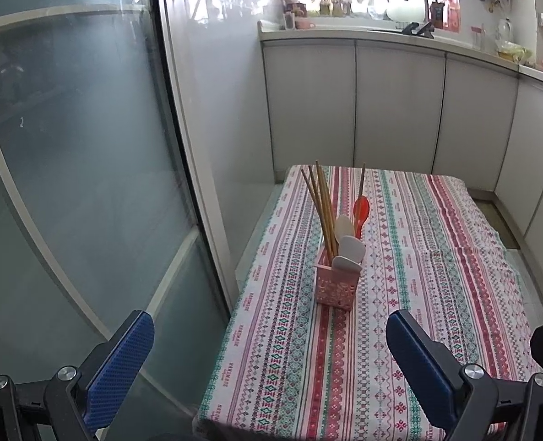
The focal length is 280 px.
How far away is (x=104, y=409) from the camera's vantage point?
63mm

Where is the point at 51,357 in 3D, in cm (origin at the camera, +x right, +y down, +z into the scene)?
(-20.0, 12.2, 17.3)

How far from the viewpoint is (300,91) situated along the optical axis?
1.170 meters

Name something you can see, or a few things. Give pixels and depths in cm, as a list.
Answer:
- red spoon (360, 211): 44.3 cm

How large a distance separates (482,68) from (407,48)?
1.227 ft

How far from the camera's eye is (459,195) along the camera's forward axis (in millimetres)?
730

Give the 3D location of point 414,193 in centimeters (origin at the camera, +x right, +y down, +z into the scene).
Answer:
(42.6, -8.5, 76.0)

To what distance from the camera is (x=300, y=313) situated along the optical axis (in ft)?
1.556

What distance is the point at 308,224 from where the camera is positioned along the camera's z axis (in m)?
0.677

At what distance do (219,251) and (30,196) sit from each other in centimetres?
41.0

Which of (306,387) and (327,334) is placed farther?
(327,334)

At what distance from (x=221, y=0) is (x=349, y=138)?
83.5cm

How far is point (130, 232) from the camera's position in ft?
1.037

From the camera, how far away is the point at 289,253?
595 millimetres

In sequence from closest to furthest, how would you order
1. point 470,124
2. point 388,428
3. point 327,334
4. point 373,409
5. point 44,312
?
point 44,312
point 388,428
point 373,409
point 327,334
point 470,124

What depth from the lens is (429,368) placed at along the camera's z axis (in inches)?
2.78

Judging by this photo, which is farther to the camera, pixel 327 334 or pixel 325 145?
pixel 325 145

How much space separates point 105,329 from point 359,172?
2.678 feet
